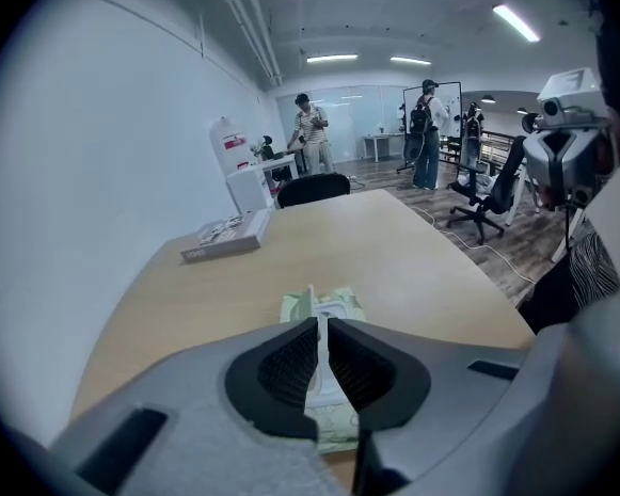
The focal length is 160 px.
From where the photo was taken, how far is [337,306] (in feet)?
0.588

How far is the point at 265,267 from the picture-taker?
36.1 centimetres

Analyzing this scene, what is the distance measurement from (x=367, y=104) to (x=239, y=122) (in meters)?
4.597

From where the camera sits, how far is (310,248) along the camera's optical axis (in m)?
0.383

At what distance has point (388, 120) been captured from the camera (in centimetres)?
380.1

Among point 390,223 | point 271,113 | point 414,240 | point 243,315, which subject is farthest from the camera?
point 271,113

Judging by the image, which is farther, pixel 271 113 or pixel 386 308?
pixel 271 113

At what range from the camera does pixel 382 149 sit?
4.182 meters

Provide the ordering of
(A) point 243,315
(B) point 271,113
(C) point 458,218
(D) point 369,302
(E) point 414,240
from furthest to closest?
(B) point 271,113
(C) point 458,218
(E) point 414,240
(A) point 243,315
(D) point 369,302

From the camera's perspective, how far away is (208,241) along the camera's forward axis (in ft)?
1.468

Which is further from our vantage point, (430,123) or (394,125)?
(394,125)

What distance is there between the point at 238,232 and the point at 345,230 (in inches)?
11.83

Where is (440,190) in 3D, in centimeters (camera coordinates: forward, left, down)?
(212.1, -216.6, -94.9)

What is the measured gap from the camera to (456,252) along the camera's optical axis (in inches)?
10.36

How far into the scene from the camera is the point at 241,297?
0.305 meters

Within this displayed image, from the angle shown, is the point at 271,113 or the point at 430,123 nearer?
the point at 430,123

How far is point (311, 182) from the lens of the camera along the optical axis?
85.8 centimetres

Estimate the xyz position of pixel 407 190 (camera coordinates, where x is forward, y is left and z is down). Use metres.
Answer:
(2.312, -1.606, -0.952)

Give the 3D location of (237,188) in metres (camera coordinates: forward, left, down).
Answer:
(1.383, 0.679, -0.548)

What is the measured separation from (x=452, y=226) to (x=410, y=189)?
1.205m

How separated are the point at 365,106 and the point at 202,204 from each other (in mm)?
5281

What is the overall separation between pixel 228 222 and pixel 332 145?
5027 millimetres

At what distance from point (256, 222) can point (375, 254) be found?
343 mm
